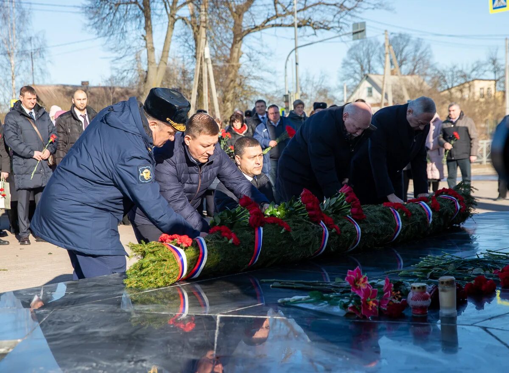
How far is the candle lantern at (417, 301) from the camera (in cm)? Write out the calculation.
Edges: (419, 282), (419, 315)
True size ≈ 15.4 cm
Size in pixels = 315 − 282 = 33 px
Focal length ≈ 610 px
Depth = focal length × true size ÷ size in pixels = 610 × 15.4 ÷ 33 = 284.7 cm
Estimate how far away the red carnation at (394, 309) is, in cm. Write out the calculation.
Edges: (383, 314), (406, 300)
True size ≈ 12.7 cm
Size in pixels = √((406 − 383)² + (314 − 300)²) = 27 px
Depth = focal length × true size ÷ size in pixels = 610 × 12.7 ÷ 27 = 286.9 cm
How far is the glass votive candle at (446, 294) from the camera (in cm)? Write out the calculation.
Edges: (446, 276), (448, 317)
True size ≈ 19.0 cm
Size in pixels = √((448 − 446)² + (317 − 276)²) = 41 px
Depth = focal length × true size ÷ size in pixels = 610 × 19.0 ÷ 41 = 282.7 cm
